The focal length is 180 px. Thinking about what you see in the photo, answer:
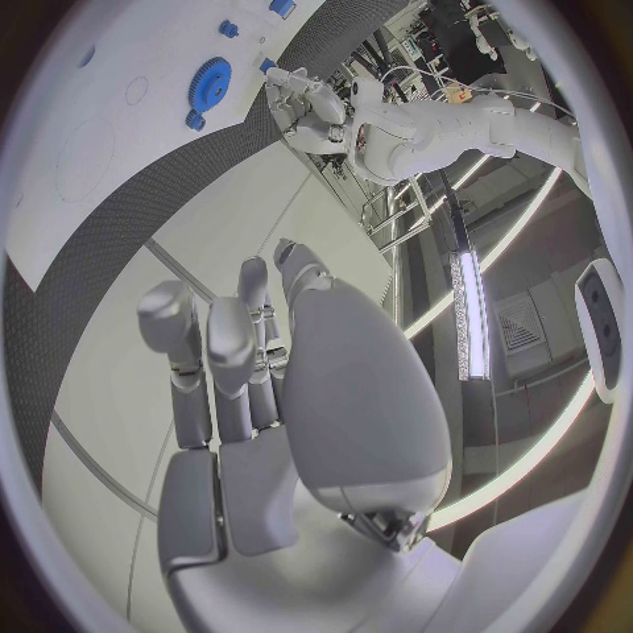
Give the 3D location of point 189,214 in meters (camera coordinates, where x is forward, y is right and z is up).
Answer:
(0.776, -0.662, 0.445)

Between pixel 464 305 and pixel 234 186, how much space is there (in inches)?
45.35

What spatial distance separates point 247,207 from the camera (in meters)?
0.884

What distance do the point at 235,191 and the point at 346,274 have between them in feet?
2.587

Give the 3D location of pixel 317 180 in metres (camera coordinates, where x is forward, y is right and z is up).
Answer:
(0.975, 0.041, 0.673)

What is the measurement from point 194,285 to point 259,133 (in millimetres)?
745

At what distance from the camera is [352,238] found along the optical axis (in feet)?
3.664

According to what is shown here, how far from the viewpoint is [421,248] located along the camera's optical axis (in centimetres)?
209.4

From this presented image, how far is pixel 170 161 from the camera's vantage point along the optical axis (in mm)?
165

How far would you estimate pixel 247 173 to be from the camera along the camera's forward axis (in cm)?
84.1

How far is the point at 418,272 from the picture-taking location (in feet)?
6.714

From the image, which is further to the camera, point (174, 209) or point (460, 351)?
point (460, 351)

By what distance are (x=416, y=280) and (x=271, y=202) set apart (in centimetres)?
195.8

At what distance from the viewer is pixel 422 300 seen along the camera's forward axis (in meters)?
1.905

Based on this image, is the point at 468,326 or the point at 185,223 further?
the point at 185,223

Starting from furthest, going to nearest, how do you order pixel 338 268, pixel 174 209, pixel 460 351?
pixel 338 268, pixel 460 351, pixel 174 209

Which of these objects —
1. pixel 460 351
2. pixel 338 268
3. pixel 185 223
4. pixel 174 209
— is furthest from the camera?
pixel 338 268

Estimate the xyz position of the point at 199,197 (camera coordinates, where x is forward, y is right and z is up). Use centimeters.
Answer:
(77.0, -60.0, 51.7)

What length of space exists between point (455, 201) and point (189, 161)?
31.89 inches

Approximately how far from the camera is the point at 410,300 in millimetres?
2047

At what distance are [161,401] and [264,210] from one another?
1150 mm

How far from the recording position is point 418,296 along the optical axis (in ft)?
6.455

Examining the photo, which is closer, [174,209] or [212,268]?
[174,209]
